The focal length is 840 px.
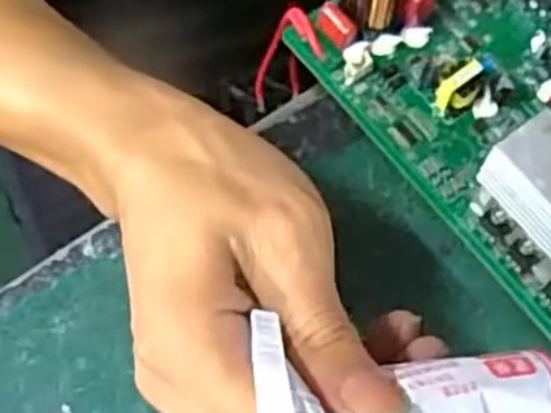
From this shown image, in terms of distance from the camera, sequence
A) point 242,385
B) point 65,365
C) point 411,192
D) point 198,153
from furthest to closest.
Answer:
point 411,192
point 65,365
point 198,153
point 242,385

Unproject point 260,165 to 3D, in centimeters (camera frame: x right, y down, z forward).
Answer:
(-0.4, -1.1, 23.6)

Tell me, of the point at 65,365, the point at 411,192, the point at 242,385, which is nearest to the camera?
the point at 242,385

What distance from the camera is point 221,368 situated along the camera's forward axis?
0.678 ft

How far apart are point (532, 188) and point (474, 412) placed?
0.07 m

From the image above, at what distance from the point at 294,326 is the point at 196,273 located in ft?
0.10

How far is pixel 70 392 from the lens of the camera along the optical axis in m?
0.28

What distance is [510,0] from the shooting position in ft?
1.12

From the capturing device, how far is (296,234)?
8.72 inches

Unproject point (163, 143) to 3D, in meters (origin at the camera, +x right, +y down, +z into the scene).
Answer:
(-0.033, -0.018, 0.248)

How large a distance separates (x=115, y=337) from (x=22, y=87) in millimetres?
89

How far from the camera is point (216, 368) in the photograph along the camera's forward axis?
8.14 inches

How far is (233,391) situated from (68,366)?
0.316 feet

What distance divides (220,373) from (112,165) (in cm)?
8.0

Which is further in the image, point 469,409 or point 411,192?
point 411,192

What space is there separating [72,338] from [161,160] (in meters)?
0.08

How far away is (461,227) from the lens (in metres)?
0.30

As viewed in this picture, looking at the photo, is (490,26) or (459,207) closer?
(459,207)

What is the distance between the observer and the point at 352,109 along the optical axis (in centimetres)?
31.9

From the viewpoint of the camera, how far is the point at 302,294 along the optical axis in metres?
0.22

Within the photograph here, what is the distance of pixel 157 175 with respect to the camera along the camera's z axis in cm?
24.1

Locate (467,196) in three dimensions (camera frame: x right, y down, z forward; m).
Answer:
(0.069, -0.003, 0.305)
